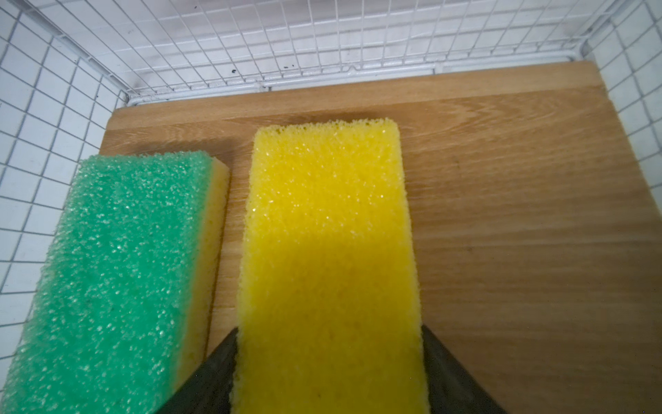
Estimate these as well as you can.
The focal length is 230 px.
- To help a person at the camera spot the yellow sponge located at (328, 233), should I tell them it's left or right of the green sponge located at (125, 268)?
- Right
- If the yellow sponge located at (328, 233) and the green sponge located at (125, 268) got mixed up and traded places, where would the green sponge located at (125, 268) sit relative to the yellow sponge located at (328, 233) afterward, right or left?
- Right
